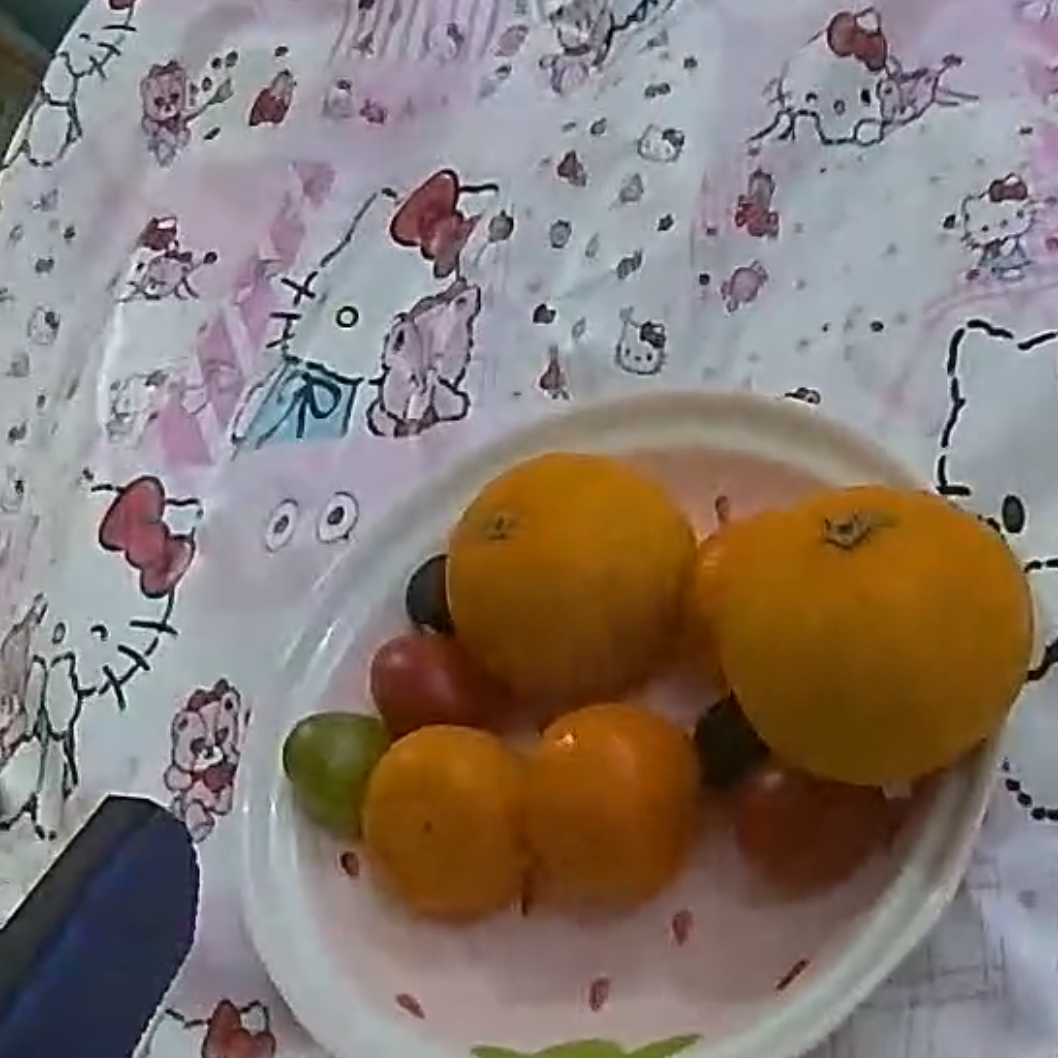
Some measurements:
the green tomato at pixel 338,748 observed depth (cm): 28.8
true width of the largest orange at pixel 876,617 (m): 0.060
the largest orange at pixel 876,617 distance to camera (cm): 21.2
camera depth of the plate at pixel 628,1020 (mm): 243
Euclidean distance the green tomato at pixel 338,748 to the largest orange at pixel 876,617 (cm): 15.0
